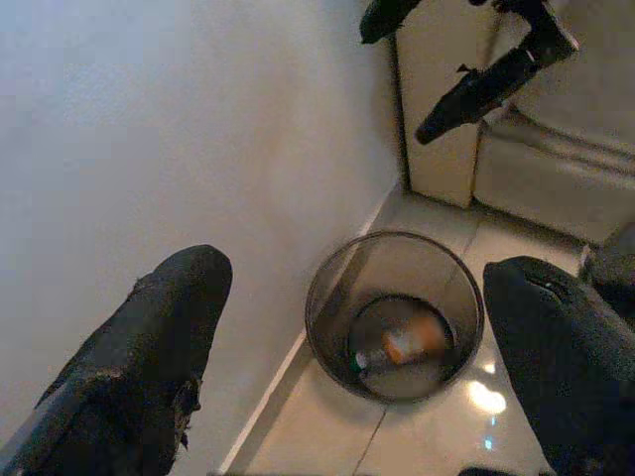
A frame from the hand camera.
[request] What's the distance to the point at x=153, y=286 from the camera position?
[reply] 3.0 inches
[request] Locate the bottle with one point.
[reply] x=409, y=345
[request] Work out whether the point at x=145, y=404 or the bin is the more distant one.
[reply] the bin
[request] How much distance separates the camera from the point at x=369, y=435?
[reply] 28.5 inches
